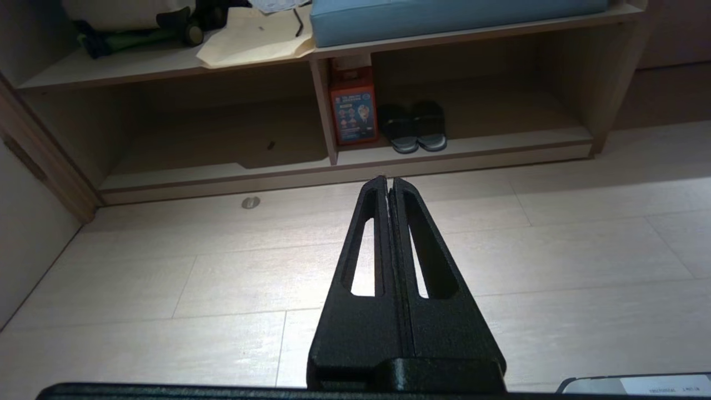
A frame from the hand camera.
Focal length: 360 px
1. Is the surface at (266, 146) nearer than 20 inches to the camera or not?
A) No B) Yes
A
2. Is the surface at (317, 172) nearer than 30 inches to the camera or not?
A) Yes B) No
B
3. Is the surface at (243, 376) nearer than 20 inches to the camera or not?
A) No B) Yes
A
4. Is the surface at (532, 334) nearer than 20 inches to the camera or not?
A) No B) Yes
A
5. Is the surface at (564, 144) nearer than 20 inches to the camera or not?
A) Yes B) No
B
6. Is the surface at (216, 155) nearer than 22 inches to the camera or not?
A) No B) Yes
A
